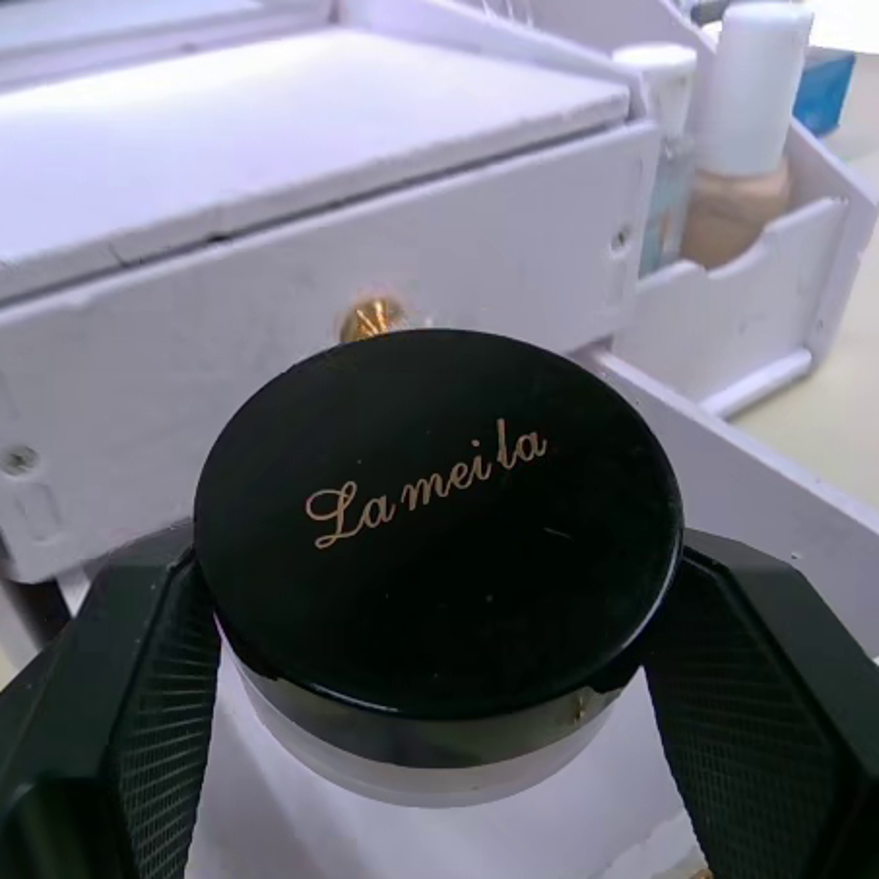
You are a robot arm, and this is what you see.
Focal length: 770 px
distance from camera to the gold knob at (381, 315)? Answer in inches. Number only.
5.7
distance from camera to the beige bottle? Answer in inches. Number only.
9.2
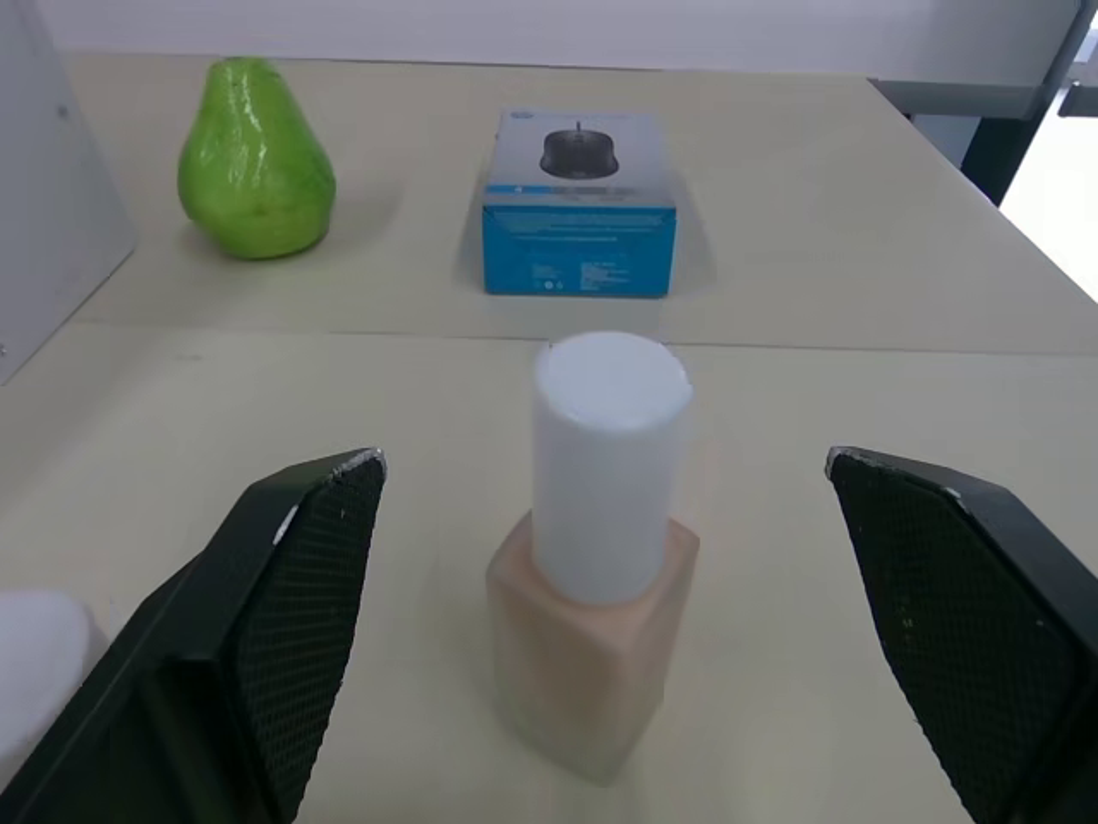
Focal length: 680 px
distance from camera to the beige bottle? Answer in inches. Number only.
4.7
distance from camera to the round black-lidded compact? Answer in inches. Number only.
12.4
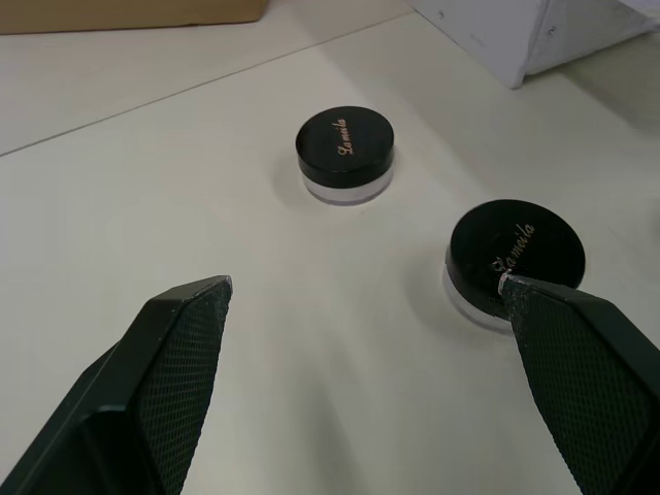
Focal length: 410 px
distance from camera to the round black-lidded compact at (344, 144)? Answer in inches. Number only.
8.2
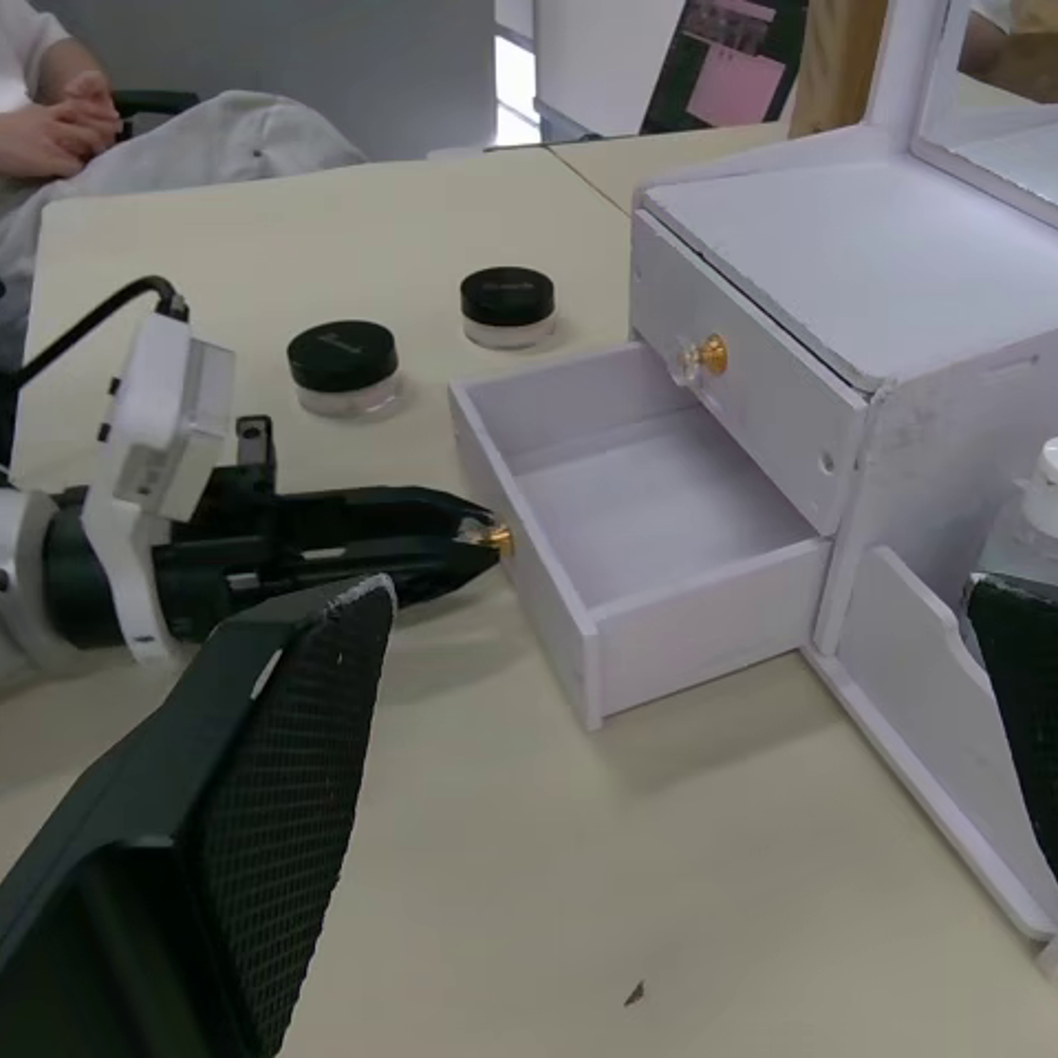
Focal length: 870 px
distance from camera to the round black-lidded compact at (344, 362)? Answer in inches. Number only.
16.1
